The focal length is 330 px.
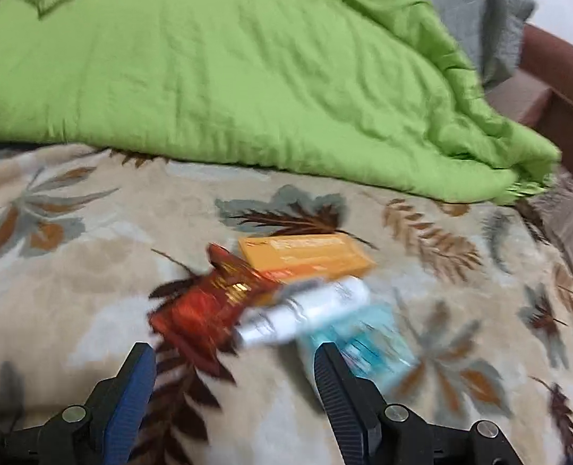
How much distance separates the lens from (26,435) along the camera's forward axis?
2.03 inches

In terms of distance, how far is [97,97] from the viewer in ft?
0.942

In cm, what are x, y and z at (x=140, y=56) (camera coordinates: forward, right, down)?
(30.5, -15.5, -20.5)

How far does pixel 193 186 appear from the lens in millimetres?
316

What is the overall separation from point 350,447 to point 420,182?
0.439 m

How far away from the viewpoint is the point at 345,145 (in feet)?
1.371

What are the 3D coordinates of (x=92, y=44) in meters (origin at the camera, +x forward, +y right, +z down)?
(0.278, -0.207, -0.223)

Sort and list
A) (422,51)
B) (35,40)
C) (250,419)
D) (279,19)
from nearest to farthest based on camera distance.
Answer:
(250,419), (35,40), (279,19), (422,51)

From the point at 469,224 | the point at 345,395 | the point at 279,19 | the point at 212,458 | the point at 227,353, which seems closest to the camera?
the point at 345,395

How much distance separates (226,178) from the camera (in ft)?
1.137

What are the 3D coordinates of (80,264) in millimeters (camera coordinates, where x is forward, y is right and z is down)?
(183, -134, 19)

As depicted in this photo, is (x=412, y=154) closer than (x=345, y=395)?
No

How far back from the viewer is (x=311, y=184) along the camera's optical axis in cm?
38.4

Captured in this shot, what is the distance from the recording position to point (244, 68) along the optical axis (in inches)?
14.68

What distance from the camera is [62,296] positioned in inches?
6.36

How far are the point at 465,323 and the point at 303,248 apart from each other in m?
0.183

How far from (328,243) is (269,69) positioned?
0.908ft

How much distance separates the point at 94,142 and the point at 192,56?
5.93 inches

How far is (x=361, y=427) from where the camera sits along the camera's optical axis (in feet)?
0.232

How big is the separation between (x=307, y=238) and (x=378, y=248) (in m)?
0.101

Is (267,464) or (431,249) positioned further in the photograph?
(431,249)

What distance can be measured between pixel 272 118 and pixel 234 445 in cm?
33.7

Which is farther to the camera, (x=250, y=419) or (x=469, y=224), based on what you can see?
(x=469, y=224)
